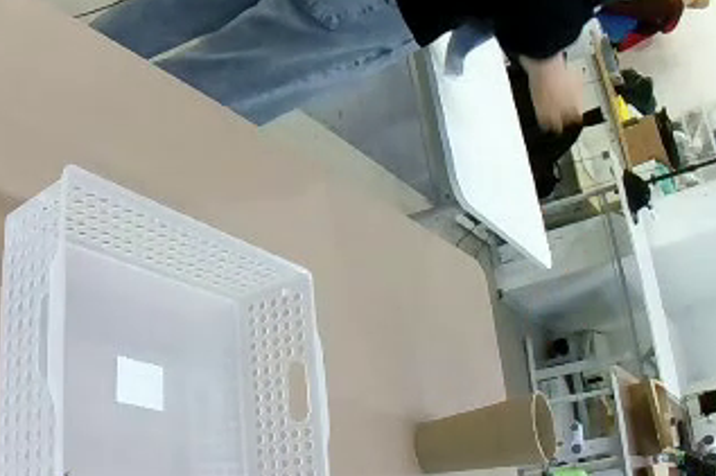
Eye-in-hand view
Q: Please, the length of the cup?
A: 17.1 cm.
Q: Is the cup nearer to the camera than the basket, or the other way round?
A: The basket.
